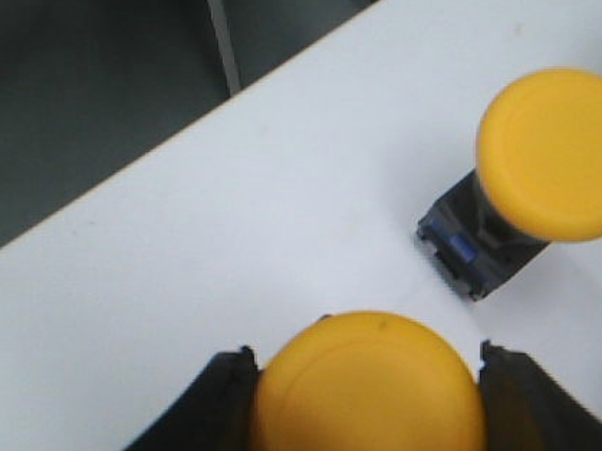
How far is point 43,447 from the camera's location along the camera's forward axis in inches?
8.11

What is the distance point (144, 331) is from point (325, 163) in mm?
75

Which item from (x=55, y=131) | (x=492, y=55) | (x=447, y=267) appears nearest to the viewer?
(x=447, y=267)

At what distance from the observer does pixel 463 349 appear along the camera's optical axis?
21.1 cm

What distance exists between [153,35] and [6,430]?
912 mm

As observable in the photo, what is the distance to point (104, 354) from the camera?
0.696 ft

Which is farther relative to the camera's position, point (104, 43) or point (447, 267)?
point (104, 43)

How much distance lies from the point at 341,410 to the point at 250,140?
13.4 cm

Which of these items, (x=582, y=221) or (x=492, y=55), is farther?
(x=492, y=55)

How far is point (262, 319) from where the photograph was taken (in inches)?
8.41

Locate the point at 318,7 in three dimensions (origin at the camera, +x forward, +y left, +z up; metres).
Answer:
(1.057, -0.026, 0.321)

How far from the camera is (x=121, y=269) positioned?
218 mm

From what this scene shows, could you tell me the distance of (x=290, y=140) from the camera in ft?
0.746

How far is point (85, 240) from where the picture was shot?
220 mm

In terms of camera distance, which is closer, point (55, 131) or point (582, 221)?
point (582, 221)

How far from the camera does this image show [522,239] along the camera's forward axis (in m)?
0.164

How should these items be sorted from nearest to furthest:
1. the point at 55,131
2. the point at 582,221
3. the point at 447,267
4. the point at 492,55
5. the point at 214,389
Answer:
the point at 214,389, the point at 582,221, the point at 447,267, the point at 492,55, the point at 55,131

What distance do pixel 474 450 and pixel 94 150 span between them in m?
0.964

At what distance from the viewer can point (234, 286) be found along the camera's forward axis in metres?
0.216

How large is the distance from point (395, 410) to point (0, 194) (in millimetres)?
980

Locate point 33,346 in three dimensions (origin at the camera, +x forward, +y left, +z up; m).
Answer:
(0.213, 0.077, -0.035)

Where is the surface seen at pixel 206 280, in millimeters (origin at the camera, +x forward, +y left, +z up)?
(217, 28, -17)

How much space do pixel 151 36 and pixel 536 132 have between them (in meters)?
0.971
